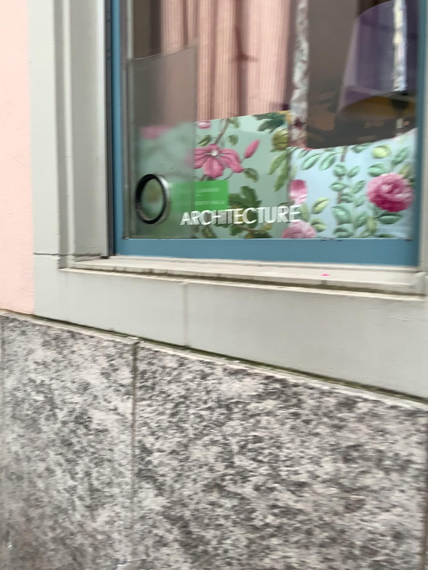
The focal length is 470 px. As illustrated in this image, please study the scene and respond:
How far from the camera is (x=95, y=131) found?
1312 millimetres

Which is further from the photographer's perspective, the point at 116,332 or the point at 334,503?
the point at 116,332

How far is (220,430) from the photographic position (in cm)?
88

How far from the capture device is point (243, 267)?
924 millimetres

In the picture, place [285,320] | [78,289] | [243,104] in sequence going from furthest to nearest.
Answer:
[243,104] → [78,289] → [285,320]

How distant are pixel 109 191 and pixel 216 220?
1.12 ft

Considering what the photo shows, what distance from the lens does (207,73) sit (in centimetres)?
148

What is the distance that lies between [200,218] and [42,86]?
0.54 metres

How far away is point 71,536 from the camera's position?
1.21 m

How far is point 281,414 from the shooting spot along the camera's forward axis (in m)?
0.79

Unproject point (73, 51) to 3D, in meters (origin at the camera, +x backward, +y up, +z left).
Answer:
(-1.25, 0.60, 0.37)

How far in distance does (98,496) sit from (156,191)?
0.80m

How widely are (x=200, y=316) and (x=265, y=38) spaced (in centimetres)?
85

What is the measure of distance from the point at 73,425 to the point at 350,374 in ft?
2.49

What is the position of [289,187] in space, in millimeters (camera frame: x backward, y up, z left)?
(-1052, 203, -170)

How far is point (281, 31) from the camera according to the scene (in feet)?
4.28

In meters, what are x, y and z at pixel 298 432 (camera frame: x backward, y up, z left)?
(-0.77, -0.25, -0.14)

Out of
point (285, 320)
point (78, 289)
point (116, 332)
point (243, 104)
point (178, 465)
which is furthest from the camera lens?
point (243, 104)

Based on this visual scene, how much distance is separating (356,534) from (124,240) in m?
0.91

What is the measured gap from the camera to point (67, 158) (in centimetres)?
126

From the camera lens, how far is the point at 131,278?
1.07m

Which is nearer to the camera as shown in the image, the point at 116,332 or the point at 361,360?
the point at 361,360

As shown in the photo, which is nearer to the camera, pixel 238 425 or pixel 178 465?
pixel 238 425
